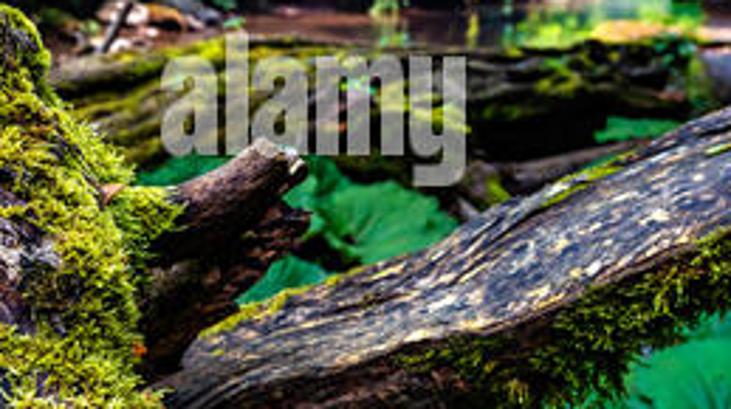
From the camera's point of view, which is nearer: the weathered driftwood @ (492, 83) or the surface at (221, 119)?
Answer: surface at (221, 119)
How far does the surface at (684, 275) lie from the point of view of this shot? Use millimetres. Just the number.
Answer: 589
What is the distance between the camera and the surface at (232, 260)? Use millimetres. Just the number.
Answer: 671
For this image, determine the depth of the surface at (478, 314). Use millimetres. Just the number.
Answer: 619
